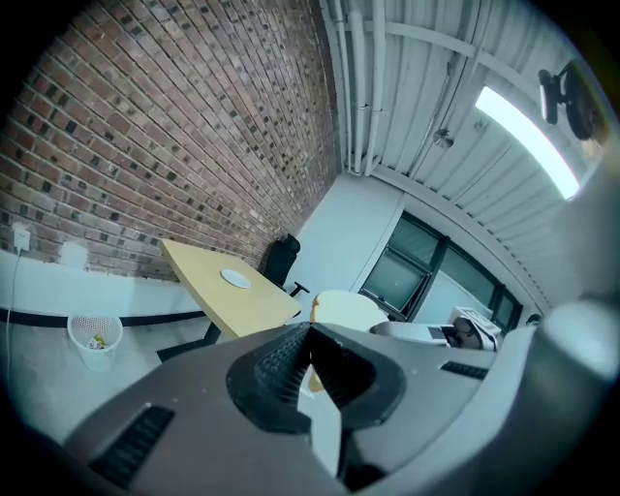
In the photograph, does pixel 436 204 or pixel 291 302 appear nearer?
pixel 291 302

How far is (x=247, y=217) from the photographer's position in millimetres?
1170

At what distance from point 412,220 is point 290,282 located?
2.347m

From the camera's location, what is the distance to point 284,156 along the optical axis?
44.23 inches

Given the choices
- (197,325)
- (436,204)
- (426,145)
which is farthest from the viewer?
(436,204)

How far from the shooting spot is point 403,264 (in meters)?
2.161

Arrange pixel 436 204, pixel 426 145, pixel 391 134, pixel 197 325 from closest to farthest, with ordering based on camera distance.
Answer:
pixel 197 325 < pixel 426 145 < pixel 391 134 < pixel 436 204

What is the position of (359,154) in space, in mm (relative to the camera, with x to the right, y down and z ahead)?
(659, -1260, 1686)

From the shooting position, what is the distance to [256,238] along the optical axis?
1414 millimetres

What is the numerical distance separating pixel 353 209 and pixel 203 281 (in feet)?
6.827

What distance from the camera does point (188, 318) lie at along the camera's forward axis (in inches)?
38.96

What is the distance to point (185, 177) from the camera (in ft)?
1.954

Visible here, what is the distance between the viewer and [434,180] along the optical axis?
1.667 meters

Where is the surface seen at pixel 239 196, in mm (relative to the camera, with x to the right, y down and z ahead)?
(-521, -394, 986)

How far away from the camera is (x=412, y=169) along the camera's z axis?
1.777 m

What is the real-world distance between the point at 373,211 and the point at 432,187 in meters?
1.089

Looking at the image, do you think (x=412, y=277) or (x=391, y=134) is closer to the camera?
(x=391, y=134)

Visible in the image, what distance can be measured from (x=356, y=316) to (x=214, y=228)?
1.096m

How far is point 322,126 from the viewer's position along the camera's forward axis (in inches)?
49.67

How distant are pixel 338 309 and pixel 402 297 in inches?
98.41

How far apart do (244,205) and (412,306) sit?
8.378 ft

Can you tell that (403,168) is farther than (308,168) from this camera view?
Yes

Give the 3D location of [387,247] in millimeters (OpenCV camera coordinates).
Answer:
(1234, -27, 2189)
